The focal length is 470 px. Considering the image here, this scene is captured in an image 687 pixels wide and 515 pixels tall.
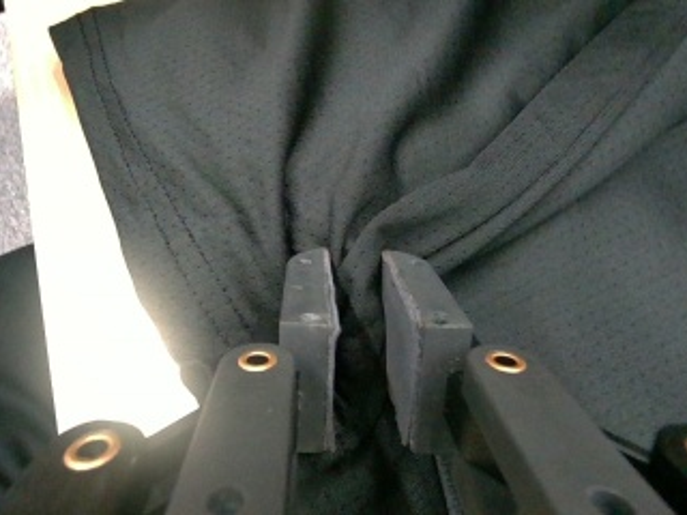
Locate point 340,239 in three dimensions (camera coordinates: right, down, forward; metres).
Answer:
(-0.001, -0.005, 0.131)

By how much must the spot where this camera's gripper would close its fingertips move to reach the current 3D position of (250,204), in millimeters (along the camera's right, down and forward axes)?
(-29, -22, 26)

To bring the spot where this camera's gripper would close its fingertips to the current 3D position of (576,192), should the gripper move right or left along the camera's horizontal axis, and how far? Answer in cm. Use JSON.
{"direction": "right", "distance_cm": 6.5}

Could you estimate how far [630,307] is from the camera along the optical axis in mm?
120

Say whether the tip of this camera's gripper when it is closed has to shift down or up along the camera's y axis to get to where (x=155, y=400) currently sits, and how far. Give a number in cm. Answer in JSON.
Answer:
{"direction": "down", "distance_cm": 2.5}

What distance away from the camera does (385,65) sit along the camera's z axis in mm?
166

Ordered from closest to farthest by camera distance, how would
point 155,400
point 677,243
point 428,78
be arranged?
1. point 155,400
2. point 677,243
3. point 428,78

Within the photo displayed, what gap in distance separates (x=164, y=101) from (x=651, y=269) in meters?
0.158

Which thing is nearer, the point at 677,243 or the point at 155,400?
the point at 155,400

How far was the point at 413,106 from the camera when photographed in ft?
0.520

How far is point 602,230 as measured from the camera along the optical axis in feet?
0.439

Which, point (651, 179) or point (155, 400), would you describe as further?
point (651, 179)

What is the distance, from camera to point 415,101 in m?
0.159

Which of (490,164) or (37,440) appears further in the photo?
(37,440)

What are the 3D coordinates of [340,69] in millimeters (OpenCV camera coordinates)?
(-1, -68, 168)

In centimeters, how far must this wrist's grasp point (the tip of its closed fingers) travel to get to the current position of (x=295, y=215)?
3.8

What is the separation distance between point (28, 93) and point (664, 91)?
0.701 ft

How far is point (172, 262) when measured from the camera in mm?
121

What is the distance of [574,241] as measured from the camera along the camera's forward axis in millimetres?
132

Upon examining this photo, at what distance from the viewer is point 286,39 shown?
16.4cm

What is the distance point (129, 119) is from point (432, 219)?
0.109m

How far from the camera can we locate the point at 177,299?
4.45 inches

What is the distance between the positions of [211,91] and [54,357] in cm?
10.0

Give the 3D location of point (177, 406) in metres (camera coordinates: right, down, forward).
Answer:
(-0.035, 0.031, 0.095)

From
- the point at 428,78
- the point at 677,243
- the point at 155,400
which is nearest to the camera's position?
the point at 155,400

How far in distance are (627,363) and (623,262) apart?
2.8 centimetres
